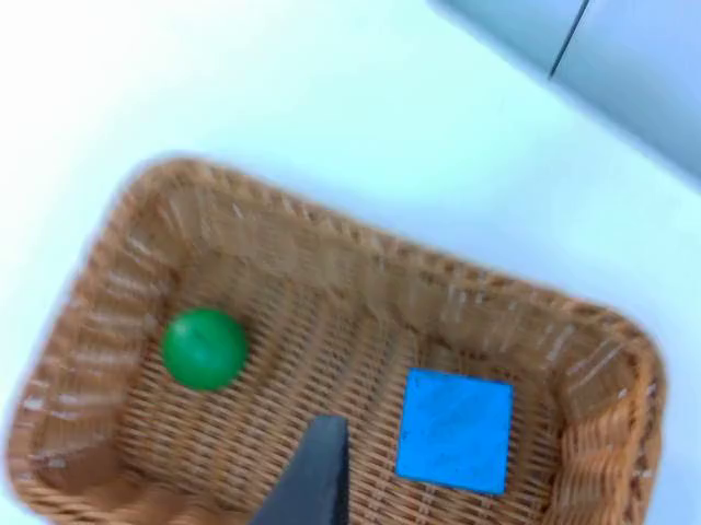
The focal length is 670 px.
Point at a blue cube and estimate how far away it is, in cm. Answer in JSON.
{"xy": [457, 429], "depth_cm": 30.3}
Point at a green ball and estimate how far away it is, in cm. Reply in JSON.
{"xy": [204, 348], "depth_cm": 33.4}
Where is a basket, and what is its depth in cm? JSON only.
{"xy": [590, 458], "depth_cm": 33.4}
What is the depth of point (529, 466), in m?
0.355
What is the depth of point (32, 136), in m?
0.416
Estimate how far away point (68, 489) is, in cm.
31.7
